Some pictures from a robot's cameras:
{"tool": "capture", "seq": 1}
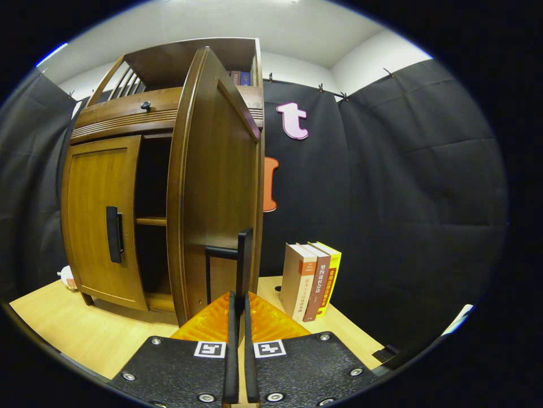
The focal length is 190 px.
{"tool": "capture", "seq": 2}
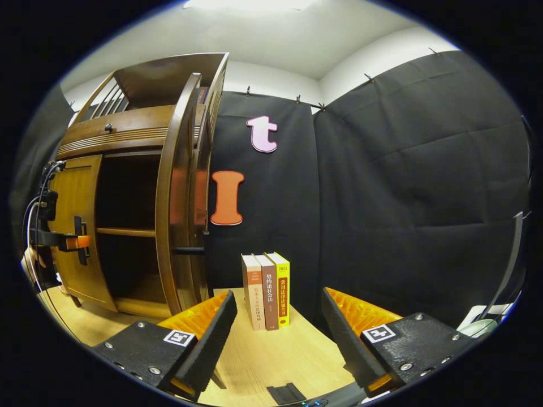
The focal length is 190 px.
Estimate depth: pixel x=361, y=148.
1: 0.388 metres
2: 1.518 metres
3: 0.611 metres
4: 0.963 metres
4
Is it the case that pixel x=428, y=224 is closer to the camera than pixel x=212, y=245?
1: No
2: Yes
2
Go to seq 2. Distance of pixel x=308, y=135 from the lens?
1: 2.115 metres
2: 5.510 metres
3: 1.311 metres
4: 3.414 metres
3
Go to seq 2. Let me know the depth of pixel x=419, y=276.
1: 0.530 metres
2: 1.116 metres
1
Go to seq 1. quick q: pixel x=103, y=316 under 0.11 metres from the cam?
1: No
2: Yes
1
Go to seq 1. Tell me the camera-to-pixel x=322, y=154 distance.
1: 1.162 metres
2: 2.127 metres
1
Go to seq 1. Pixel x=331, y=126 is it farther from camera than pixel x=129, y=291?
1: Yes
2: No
1
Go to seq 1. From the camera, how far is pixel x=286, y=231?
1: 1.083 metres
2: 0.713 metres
1
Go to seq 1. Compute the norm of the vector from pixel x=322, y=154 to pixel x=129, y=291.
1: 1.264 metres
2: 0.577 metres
1
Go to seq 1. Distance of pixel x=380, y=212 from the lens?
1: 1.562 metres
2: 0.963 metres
2
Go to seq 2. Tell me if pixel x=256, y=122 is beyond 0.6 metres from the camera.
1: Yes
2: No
1
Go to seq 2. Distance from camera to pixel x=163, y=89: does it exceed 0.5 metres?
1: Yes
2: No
1
